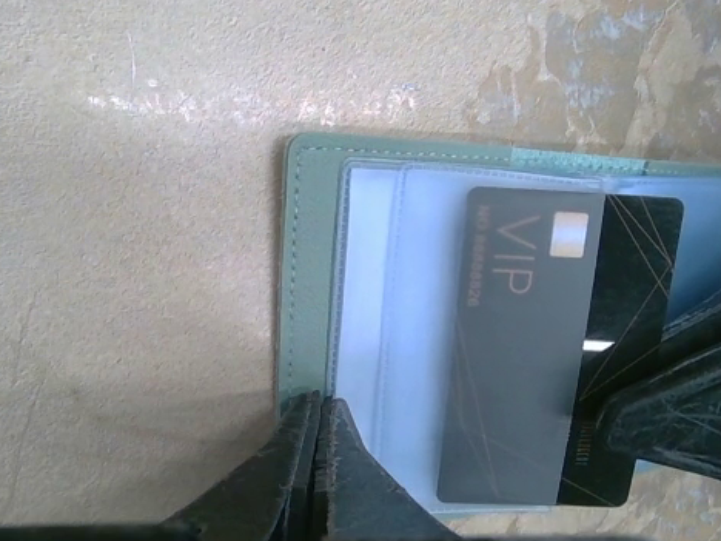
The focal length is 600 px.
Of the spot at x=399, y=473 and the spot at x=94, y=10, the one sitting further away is the spot at x=399, y=473.
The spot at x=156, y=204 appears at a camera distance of 0.129 m.
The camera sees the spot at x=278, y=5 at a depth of 0.134 m.
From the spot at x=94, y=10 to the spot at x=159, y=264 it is 0.052 m.
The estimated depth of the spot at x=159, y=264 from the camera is 0.131 m.
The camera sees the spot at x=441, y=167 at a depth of 0.150 m.
